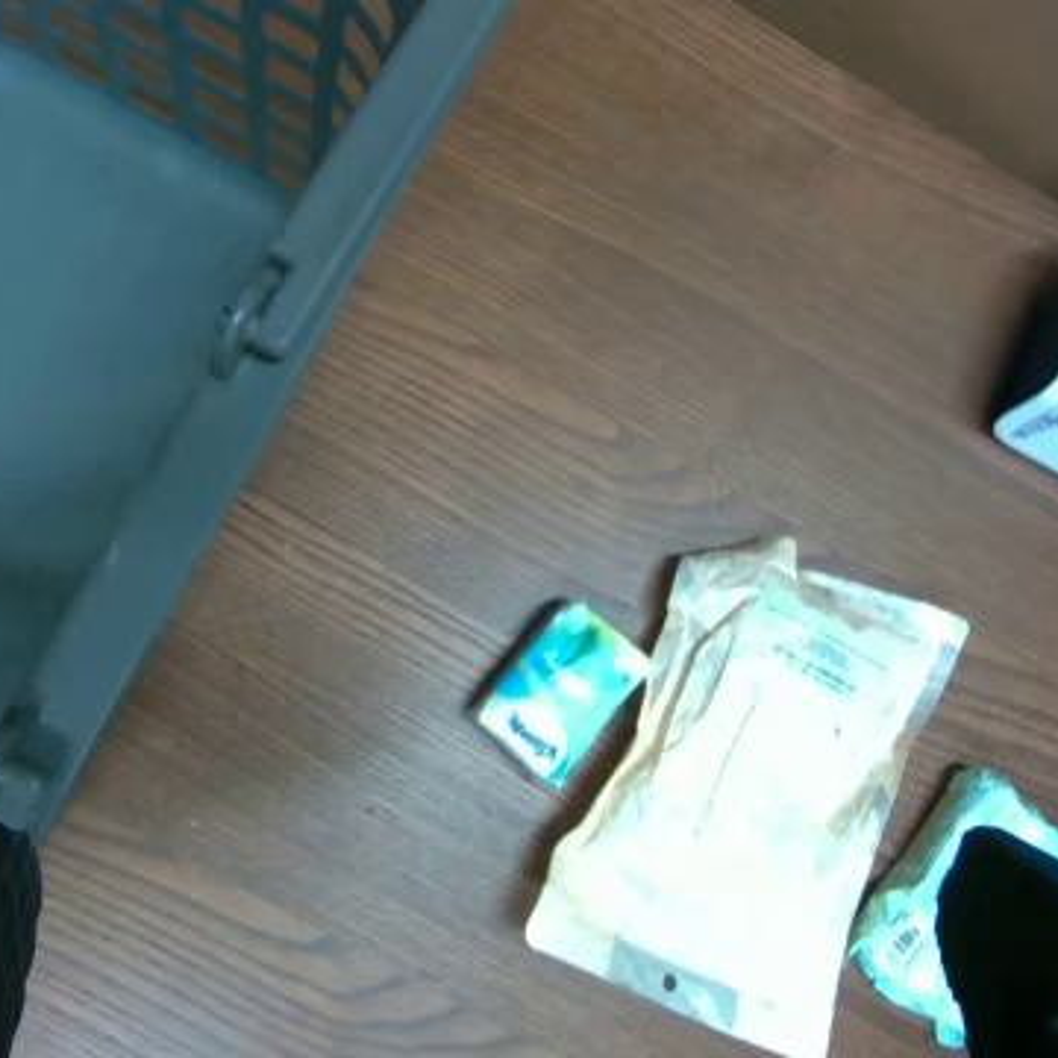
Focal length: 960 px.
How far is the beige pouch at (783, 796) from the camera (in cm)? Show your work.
Physical size ~ 12.6 cm
Edges: (635, 733), (878, 837)
Apparent size = sqrt((878 - 635)**2 + (837 - 733)**2) = 264 px
Distance = focal length * physical size / apparent size = 960 * 12.6 / 264 = 45.8 cm
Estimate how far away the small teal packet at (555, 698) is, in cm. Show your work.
Physical size ~ 7.3 cm
Edges: (513, 753), (611, 627)
Apparent size = sqrt((611 - 513)**2 + (753 - 627)**2) = 160 px
Distance = focal length * physical size / apparent size = 960 * 7.3 / 160 = 43.8 cm
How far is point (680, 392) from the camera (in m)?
0.50
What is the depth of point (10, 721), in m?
0.17
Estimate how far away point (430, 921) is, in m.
0.45
